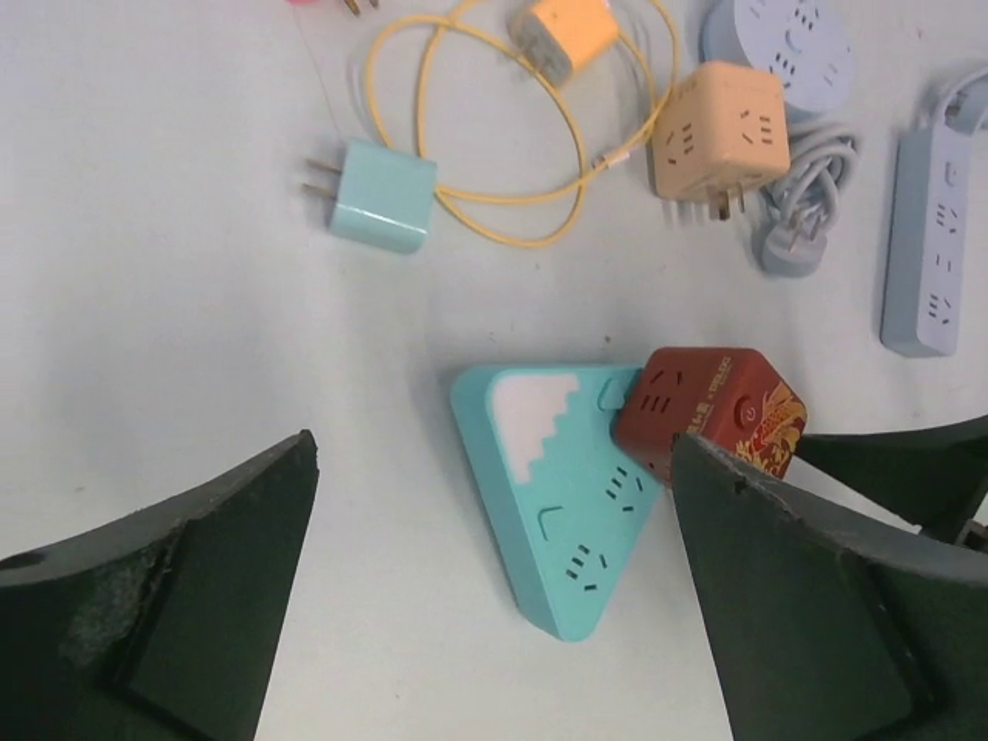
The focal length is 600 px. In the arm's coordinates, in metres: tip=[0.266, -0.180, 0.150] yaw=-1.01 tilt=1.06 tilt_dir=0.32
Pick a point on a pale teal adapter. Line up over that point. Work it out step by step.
Pale teal adapter: at (567, 500)
Going straight down, the gripper lands at: (374, 452)
Gap right in the image ≈ 0.082 m
Gap up in the image ≈ -0.022 m
Image right, in the arm's axes = (cos(yaw), sin(yaw)) = (cos(-1.01), sin(-1.01)) = (0.532, -0.847)
Image up, in the arm's axes = (-sin(yaw), cos(yaw)) = (0.847, 0.532)
Move = gap right × image right + gap up × image up = 0.082 × (0.532, -0.847) + (-0.022) × (0.847, 0.532) = (0.025, -0.081) m
New position = tip + move = (0.266, -0.180) + (0.025, -0.081) = (0.291, -0.261) m
Distance to move = √(0.025² + (-0.081)²) = 0.085 m
Lined up before moving (within 0.02 m)? 0.085 ≥ 0.02, so no
